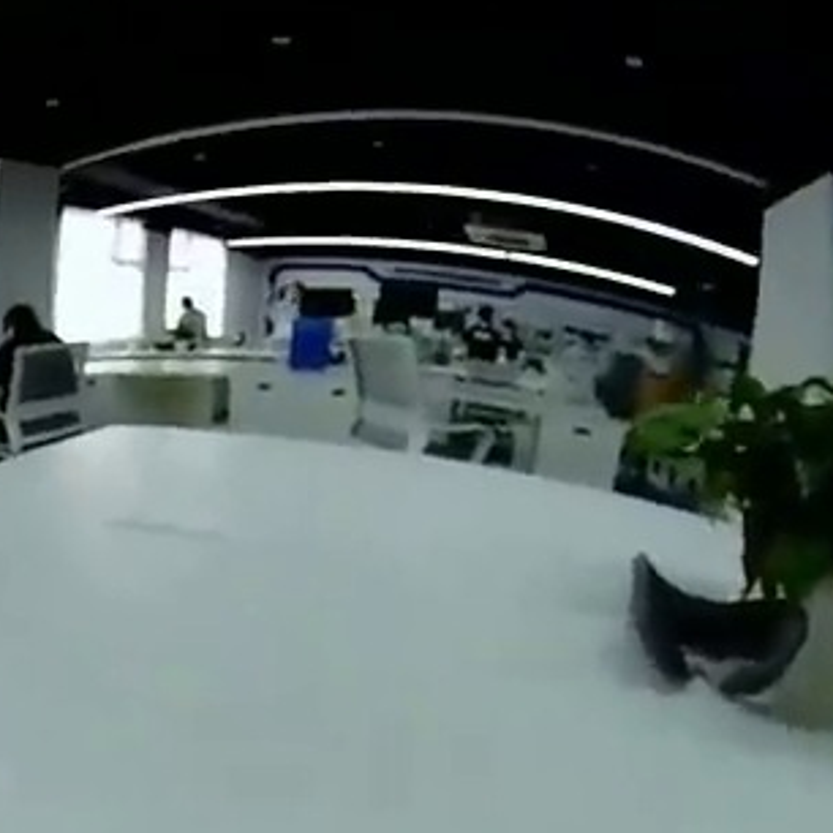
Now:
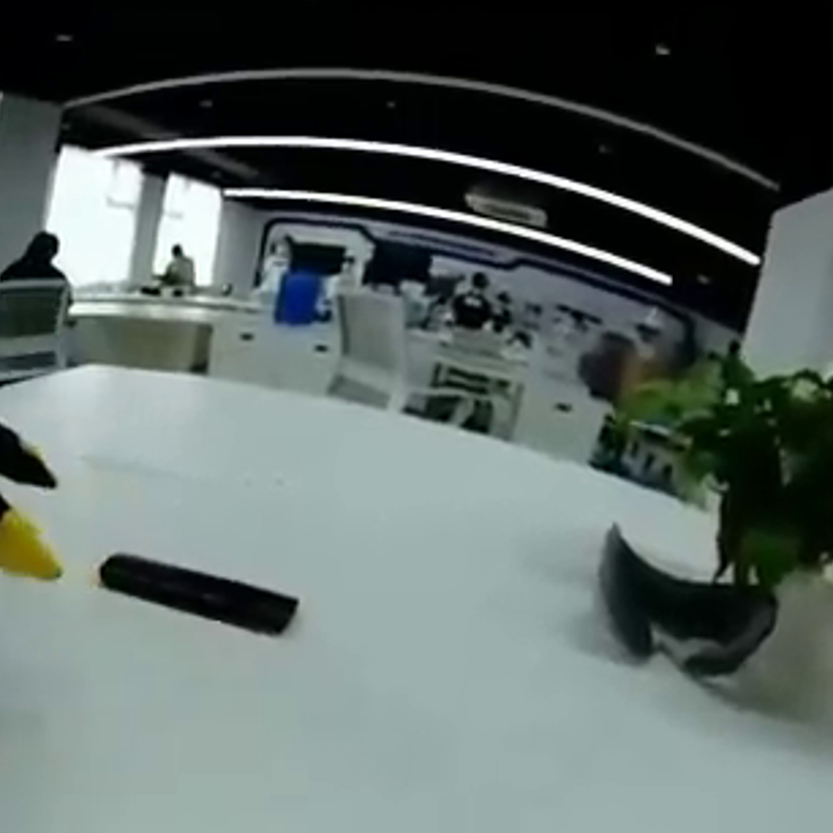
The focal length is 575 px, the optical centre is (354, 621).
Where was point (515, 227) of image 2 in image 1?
[516, 253]
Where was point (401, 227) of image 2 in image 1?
[404, 264]
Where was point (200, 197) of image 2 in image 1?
[204, 250]
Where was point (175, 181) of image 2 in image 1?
[178, 235]
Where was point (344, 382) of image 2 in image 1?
[364, 425]
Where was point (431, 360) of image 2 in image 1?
[448, 397]
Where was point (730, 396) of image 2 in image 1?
[743, 410]
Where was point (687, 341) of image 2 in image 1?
[697, 351]
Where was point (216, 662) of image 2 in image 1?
[245, 719]
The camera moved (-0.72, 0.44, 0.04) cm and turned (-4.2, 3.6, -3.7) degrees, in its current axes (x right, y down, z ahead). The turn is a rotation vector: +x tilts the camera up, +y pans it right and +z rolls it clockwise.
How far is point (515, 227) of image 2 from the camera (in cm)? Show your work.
Match in image 1: (516, 253)
Lens distortion: too large to triangulate
Estimated depth ≈ 394.9 cm
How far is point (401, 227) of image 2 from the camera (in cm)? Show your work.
Match in image 1: (404, 264)
Lens distortion: too large to triangulate
Estimated depth ≈ 418.8 cm
